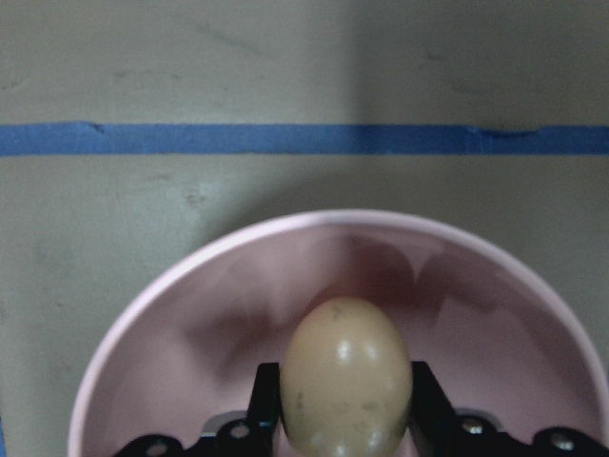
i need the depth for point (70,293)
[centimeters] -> 15.6 cm
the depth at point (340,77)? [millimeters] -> 143 mm
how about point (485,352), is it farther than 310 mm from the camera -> Nope
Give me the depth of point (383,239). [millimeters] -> 121 mm
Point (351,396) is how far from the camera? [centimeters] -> 11.9 cm
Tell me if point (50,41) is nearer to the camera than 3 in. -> Nope
